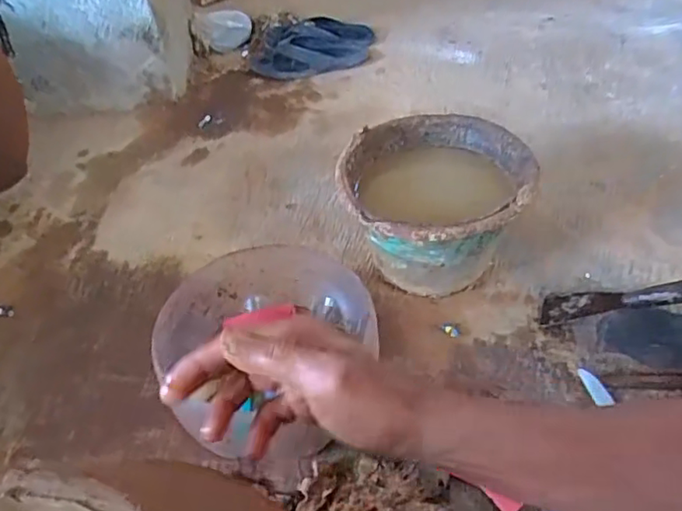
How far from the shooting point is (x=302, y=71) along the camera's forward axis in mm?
1301

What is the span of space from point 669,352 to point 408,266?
12.49 inches

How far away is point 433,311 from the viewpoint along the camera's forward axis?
0.794 meters

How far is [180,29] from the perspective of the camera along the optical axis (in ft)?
4.432

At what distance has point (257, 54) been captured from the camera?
1.385 metres

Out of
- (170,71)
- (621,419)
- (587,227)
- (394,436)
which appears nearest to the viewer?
(394,436)

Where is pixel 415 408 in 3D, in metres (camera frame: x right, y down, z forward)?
(0.042, 0.087, 0.336)

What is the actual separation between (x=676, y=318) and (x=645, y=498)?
16.09 inches

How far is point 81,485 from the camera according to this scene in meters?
0.223

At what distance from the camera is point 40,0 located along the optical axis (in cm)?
111.0

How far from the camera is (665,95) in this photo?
1.116m

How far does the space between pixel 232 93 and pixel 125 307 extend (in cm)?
60.8

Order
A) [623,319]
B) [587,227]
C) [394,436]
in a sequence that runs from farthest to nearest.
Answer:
[587,227]
[623,319]
[394,436]

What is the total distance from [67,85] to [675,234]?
1.163 m

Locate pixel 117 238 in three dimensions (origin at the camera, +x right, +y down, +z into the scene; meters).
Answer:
(-0.373, -0.028, 0.987)

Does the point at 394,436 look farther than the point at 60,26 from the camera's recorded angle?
No

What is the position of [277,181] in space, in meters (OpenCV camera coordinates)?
(-0.110, -0.129, 1.025)

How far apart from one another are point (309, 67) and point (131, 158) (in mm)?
436

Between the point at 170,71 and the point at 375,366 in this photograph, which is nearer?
the point at 375,366

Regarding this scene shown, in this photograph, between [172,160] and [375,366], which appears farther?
[172,160]

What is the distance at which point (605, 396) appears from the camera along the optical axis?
678 mm

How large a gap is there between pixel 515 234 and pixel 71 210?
0.739 meters

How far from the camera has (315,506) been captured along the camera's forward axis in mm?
604
